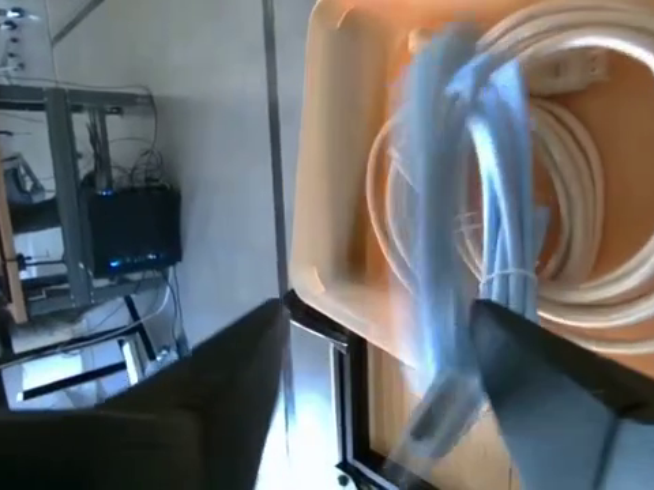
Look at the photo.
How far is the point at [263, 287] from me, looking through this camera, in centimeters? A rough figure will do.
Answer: 214 cm.
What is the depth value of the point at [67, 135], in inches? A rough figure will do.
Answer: 97 in.
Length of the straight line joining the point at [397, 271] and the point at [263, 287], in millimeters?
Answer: 1870 mm.
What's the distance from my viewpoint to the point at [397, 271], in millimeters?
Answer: 315 mm.
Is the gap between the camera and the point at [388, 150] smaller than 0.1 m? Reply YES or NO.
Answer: NO.
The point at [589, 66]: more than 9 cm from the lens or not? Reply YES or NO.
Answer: YES.
